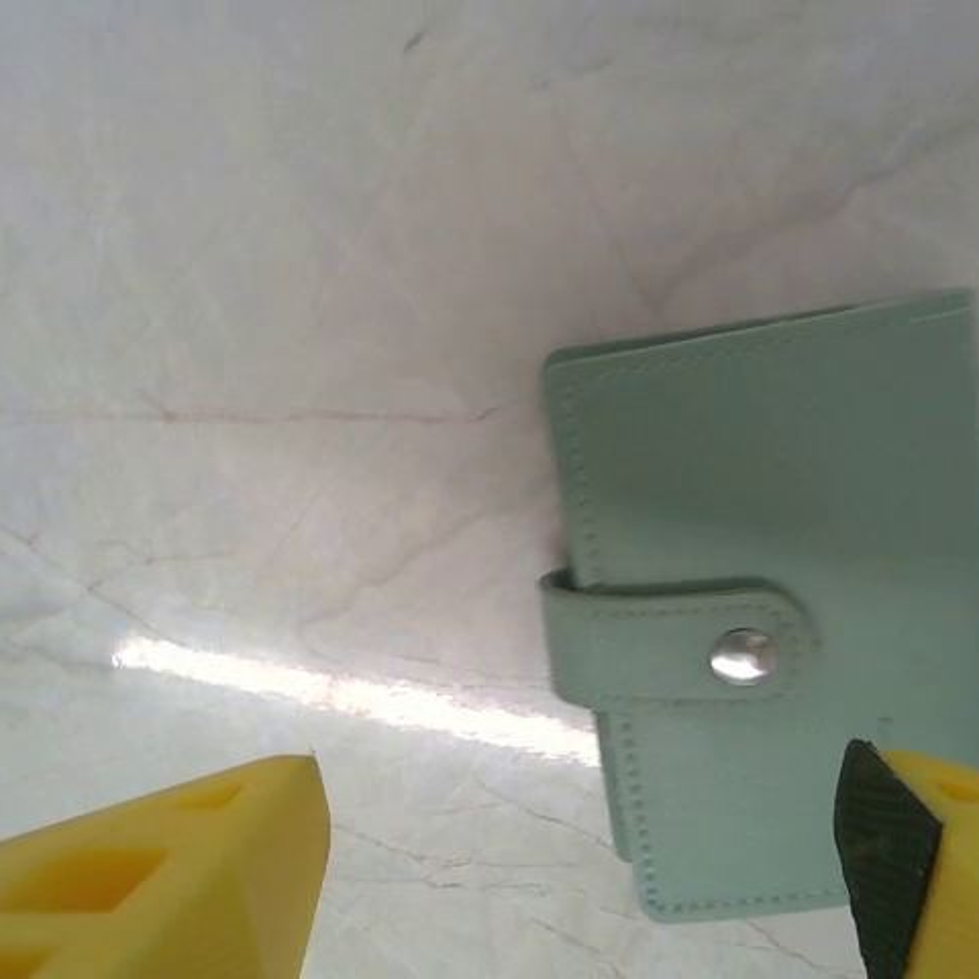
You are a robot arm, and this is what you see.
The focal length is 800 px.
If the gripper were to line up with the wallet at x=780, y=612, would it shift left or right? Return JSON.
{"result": "right"}
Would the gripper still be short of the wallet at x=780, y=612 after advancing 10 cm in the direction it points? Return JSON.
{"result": false}
